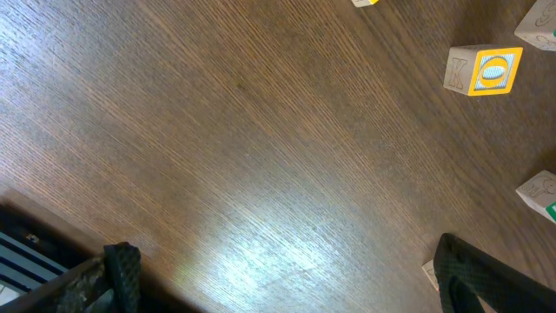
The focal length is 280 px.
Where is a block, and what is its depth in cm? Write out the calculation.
Position in the image: (481, 66)
Edge pixels: (480, 95), (485, 45)
Apparent span = √((485 - 480)² + (95 - 45)²) = 50 px
True span ≈ 3.3 cm
Distance = focal length · true span / apparent span = 280 · 3.3 / 50 = 18.5 cm
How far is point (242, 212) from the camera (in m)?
0.27
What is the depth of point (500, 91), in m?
0.20
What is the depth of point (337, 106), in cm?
22.6
